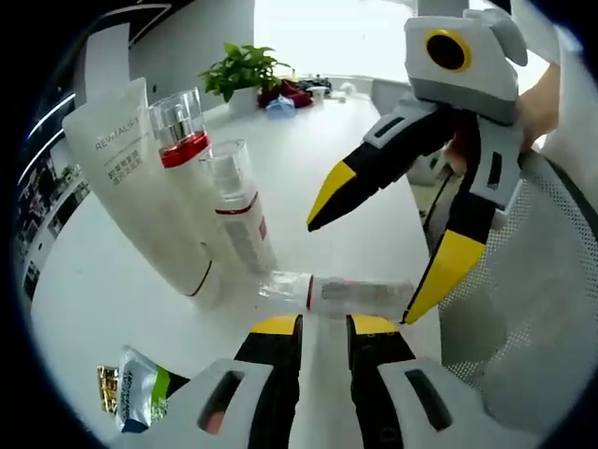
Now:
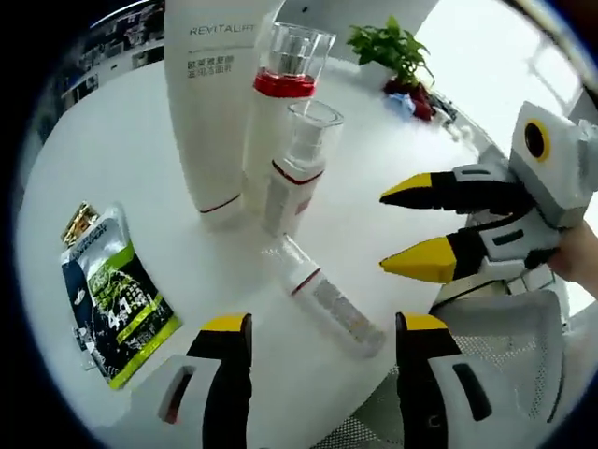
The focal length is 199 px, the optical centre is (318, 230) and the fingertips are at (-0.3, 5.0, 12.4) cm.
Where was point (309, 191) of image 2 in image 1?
[259, 211]
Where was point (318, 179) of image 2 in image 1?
[258, 198]
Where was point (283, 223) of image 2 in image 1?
[258, 252]
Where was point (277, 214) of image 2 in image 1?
[250, 249]
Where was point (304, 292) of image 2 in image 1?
[315, 301]
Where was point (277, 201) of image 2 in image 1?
[242, 238]
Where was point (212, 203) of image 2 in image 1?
[195, 283]
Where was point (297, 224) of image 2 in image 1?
[269, 246]
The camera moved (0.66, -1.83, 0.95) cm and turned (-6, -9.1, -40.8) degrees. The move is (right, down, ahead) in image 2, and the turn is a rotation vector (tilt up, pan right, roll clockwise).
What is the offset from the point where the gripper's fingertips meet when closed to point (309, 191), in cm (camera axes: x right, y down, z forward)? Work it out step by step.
In image 1: (259, 211)
Lens distortion: too large to triangulate
Depth ~ 13.2 cm
Right of the camera = (x - centre x) * depth / focal length = (309 - 318) * 13.2 / 199 = -0.6 cm
Down from the camera = (y - centre y) * depth / focal length = (191 - 230) * 13.2 / 199 = -2.6 cm
Offset = (right, down, depth) - fingertips = (-0.6, -2.6, 13.2) - (-0.3, 5.0, 12.4) = (-0.3, -7.6, 0.8) cm
Would closing now pinch that exact spot? no
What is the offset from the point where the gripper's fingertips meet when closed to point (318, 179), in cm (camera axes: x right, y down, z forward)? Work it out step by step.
In image 1: (258, 198)
Lens distortion: too large to triangulate
Depth ~ 12.9 cm
Right of the camera = (x - centre x) * depth / focal length = (318 - 318) * 12.9 / 199 = 0.0 cm
Down from the camera = (y - centre y) * depth / focal length = (179 - 230) * 12.9 / 199 = -3.3 cm
Offset = (right, down, depth) - fingertips = (0.0, -3.3, 12.9) - (-0.3, 5.0, 12.4) = (0.3, -8.3, 0.5) cm
Would closing now pinch that exact spot? no
